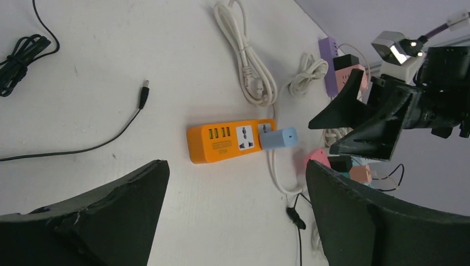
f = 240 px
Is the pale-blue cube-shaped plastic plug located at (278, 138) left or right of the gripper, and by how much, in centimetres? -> Right by 6.0 cm
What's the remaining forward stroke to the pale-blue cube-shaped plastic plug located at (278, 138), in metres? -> About 0.143 m
